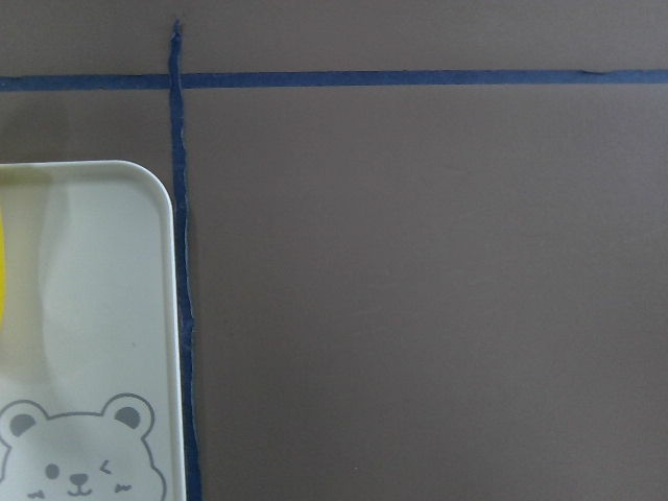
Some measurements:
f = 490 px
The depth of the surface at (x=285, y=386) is 0.344 meters.
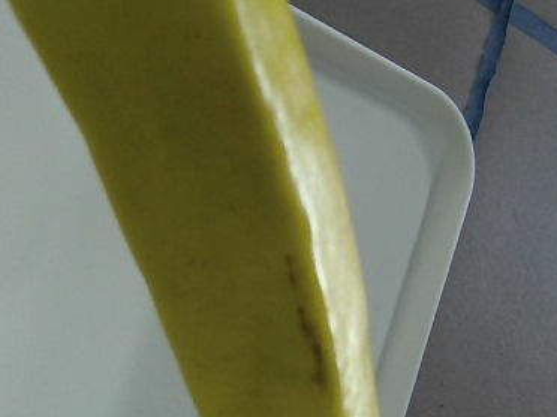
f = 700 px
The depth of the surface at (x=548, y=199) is 0.329 meters.
